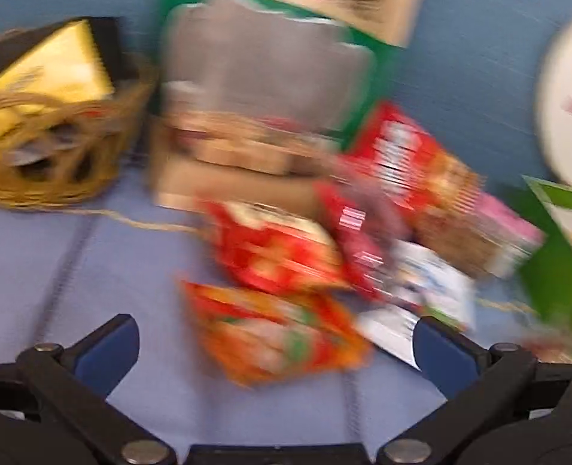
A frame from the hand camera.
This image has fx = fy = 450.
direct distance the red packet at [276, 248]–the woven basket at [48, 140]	14.5 centimeters.
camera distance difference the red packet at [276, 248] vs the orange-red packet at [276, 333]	3.6 centimeters.
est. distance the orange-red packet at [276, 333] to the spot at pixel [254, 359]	1.9 centimeters.
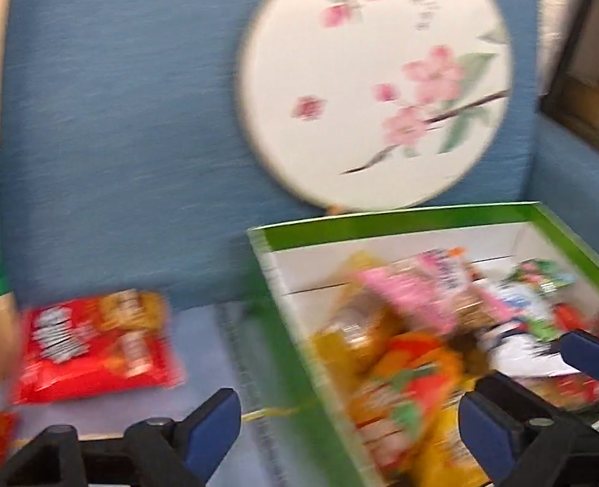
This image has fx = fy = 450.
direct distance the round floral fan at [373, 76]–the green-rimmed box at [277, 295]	15.8 centimeters.
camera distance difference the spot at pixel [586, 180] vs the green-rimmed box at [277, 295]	9.1 centimeters.
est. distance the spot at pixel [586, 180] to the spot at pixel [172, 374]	37.1 centimeters.
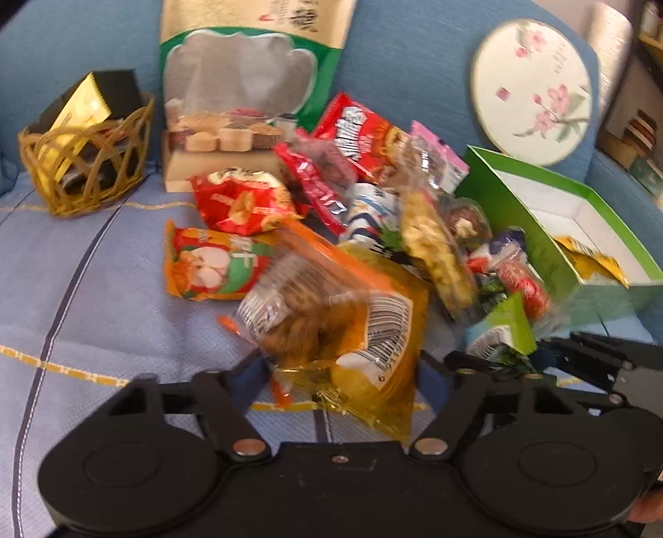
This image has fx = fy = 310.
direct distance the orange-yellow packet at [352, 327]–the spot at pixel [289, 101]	20.8 centimeters.
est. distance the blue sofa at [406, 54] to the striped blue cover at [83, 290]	36.2 centimeters.
